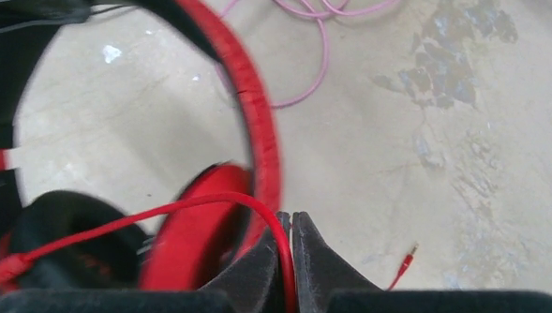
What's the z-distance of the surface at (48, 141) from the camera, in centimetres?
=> Its depth is about 40.6 centimetres.
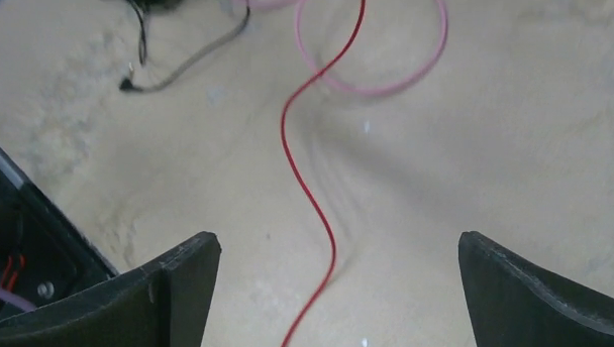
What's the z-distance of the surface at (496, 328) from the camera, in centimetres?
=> Its depth is about 10.7 centimetres.
